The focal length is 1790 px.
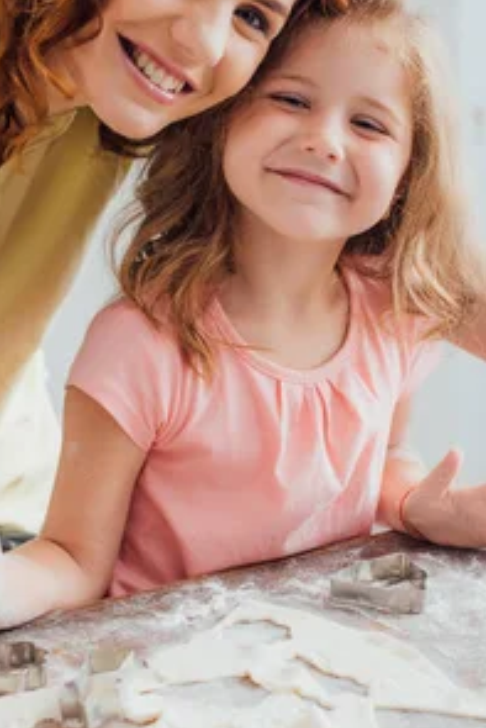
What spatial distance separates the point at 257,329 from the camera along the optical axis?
1.45 metres

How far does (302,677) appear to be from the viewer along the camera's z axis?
1155 mm

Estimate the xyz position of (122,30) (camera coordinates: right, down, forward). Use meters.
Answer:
(-0.09, -0.25, 1.34)

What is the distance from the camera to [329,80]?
4.58 feet

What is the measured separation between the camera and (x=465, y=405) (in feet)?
9.03

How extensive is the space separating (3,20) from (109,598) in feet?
1.43

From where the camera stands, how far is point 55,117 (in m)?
1.46

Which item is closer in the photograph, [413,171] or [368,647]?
[368,647]

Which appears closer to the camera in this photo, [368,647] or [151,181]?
[368,647]

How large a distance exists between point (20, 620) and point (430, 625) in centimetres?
28

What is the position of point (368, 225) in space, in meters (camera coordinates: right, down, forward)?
(0.10, -0.11, 1.43)

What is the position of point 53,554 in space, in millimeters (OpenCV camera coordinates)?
(-142, 142, 1339)

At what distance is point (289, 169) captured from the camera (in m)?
1.39

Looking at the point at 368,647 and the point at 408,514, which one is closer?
the point at 368,647

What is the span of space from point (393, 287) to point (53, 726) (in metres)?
0.57

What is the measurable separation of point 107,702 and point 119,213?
0.57 meters

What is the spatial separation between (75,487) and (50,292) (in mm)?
231

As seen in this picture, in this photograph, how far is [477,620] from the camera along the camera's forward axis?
1.26 meters

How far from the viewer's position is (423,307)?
1514 mm

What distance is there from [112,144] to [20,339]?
0.19 metres

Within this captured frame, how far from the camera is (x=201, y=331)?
1.41 metres
